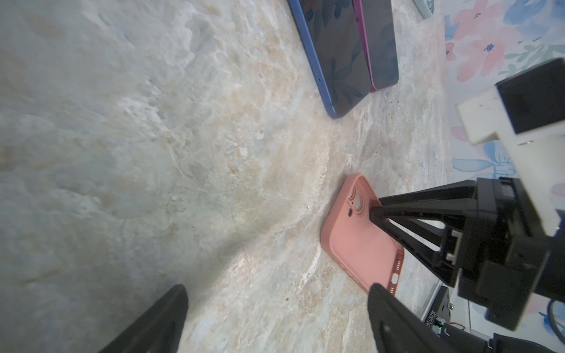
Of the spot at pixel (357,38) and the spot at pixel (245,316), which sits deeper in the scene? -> spot at pixel (357,38)
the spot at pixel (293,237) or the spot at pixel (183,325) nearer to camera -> spot at pixel (183,325)
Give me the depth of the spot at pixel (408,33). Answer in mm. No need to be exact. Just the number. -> 278
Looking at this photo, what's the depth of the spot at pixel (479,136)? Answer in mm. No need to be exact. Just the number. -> 129
